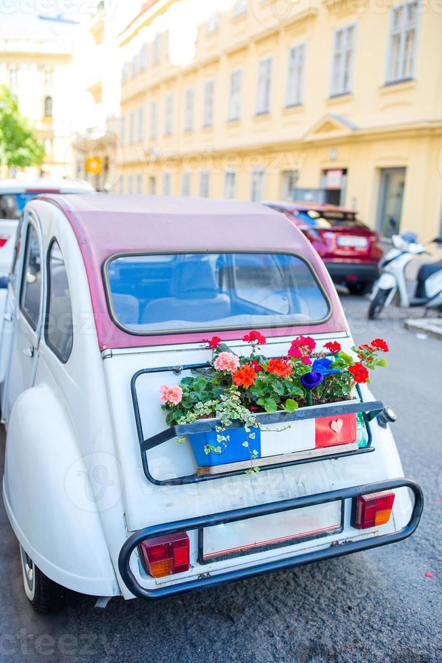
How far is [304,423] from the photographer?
8.17 feet

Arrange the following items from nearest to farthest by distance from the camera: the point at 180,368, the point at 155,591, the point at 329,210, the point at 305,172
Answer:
the point at 155,591 → the point at 180,368 → the point at 329,210 → the point at 305,172

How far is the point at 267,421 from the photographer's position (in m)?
2.39

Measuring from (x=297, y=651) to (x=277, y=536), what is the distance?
0.47m

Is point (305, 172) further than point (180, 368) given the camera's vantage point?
Yes

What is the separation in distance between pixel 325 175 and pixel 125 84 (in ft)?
46.9

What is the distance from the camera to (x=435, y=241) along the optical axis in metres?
9.48

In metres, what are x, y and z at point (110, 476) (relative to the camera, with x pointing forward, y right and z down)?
(2.39, -0.43, 0.57)

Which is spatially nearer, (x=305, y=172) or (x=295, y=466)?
(x=295, y=466)

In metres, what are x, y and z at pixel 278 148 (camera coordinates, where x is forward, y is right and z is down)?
(20.69, 1.96, -6.20)

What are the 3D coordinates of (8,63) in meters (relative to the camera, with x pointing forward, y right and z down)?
(45.16, -15.73, -19.83)

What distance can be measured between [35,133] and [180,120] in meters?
18.4

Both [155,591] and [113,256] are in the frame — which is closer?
[155,591]

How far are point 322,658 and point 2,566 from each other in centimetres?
159

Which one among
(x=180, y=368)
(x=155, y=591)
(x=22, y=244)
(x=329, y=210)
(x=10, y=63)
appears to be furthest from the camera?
(x=10, y=63)

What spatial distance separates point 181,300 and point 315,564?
1.54 m

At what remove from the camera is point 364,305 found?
1118cm

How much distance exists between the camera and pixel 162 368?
105 inches

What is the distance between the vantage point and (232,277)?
3.66 meters

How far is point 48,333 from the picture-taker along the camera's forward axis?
3.14 m

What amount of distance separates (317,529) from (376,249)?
9.62m

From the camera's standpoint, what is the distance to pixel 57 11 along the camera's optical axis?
4.86 metres

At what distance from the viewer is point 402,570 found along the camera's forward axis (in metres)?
3.09
